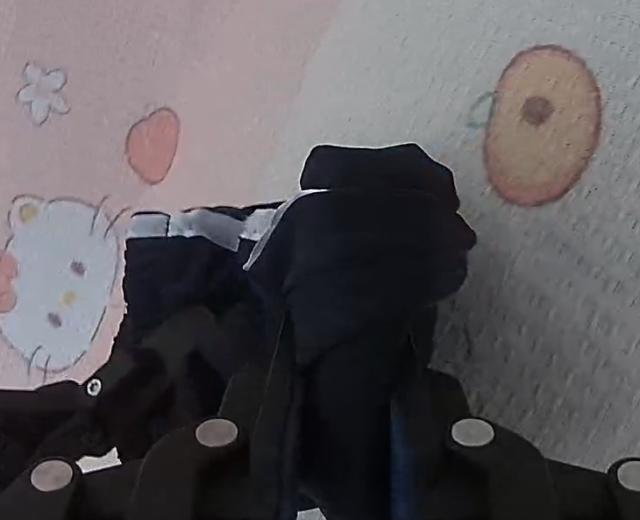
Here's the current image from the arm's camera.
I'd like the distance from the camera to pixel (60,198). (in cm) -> 45.2 cm
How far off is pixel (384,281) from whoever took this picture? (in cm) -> 10.3 cm
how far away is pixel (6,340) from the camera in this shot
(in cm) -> 47.4 cm
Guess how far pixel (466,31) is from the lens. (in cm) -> 21.1 cm
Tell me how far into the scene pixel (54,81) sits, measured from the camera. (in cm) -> 41.6 cm
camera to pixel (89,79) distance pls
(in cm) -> 42.1 cm
